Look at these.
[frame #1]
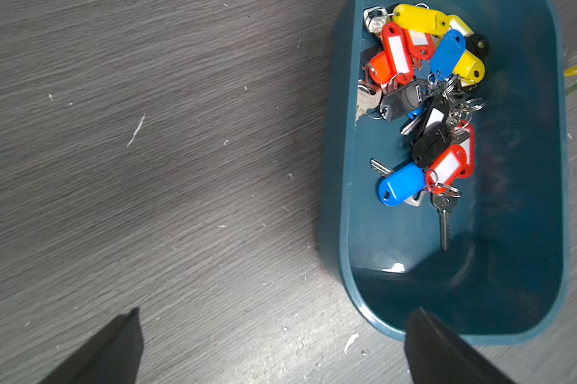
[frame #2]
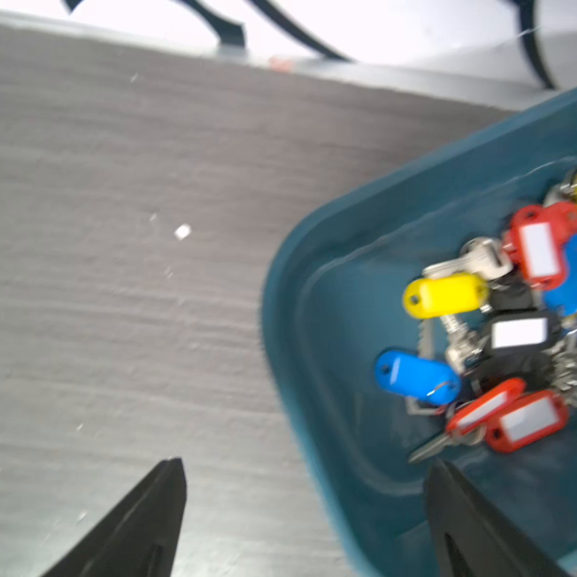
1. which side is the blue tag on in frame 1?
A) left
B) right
B) right
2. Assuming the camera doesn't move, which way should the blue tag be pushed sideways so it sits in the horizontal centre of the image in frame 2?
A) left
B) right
A) left
